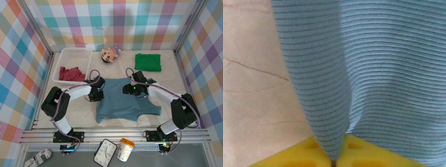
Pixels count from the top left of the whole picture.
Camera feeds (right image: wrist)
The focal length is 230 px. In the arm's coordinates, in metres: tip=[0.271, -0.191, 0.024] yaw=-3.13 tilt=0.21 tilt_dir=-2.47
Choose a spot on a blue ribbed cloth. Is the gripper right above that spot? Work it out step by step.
Blue ribbed cloth: at (324, 95)
Going straight down, the gripper lands at: (331, 136)
Gap right in the picture ≈ -0.005 m
Gap up in the picture ≈ 0.027 m
Picture right, in the arm's axes = (cos(yaw), sin(yaw)) = (cos(-3.13), sin(-3.13)) = (-1.000, -0.012)
Picture up, in the arm's axes = (-sin(yaw), cos(yaw)) = (0.012, -1.000)
Move = gap right · picture right + gap up · picture up = -0.005 · (-1.000, -0.012) + 0.027 · (0.012, -1.000) = (0.005, -0.027) m
New position = tip + move = (0.271, -0.191) + (0.005, -0.027) = (0.276, -0.218) m
Distance to move = √(0.005² + (-0.027)²) = 0.027 m
Lined up (within 0.02 m)? 0.027 ≥ 0.02, so no
